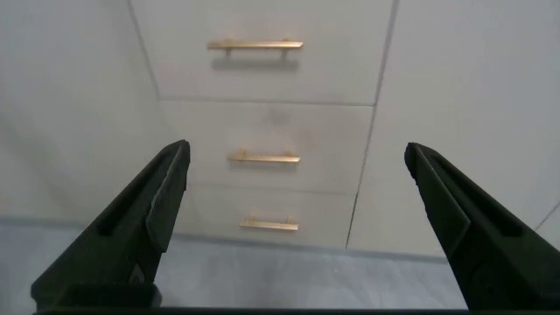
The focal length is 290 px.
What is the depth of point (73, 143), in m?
0.651
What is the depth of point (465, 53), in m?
0.406
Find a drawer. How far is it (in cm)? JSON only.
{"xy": [325, 73], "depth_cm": 45.4}
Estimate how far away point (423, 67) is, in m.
0.427
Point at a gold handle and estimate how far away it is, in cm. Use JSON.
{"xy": [249, 222], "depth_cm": 71.7}
